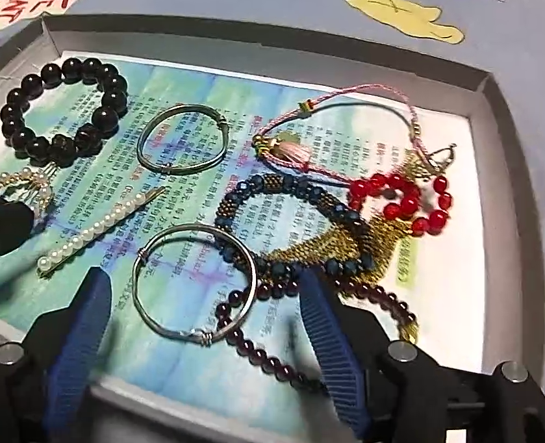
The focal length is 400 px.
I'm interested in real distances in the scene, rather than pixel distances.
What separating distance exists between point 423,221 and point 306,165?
0.195ft

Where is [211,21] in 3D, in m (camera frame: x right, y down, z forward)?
(-0.032, -0.114, 0.206)

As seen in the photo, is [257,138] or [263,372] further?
[257,138]

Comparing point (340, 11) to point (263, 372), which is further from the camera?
point (340, 11)

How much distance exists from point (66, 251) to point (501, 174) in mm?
198

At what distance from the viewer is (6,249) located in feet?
0.41

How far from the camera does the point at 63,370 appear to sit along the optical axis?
7.2cm

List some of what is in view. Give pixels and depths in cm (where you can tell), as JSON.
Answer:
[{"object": "silver bangle", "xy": [197, 291]}, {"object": "pink cord bracelet", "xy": [337, 136]}, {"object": "dark purple bead string", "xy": [272, 353]}, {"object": "pearl hair pin", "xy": [100, 233], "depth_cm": 15.9}, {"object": "blue-gold bracelet", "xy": [291, 227]}]

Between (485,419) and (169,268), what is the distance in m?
0.13

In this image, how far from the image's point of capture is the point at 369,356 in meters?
0.08

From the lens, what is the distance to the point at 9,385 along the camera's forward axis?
0.202 ft

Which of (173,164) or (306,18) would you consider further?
(306,18)

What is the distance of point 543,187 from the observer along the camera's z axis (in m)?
0.19

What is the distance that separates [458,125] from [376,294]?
0.12 meters

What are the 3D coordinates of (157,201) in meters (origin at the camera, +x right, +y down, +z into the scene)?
(-0.052, -0.009, 0.175)

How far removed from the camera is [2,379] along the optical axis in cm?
6.1

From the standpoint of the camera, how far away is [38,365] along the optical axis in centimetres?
7.0

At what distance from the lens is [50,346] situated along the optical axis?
0.07 meters
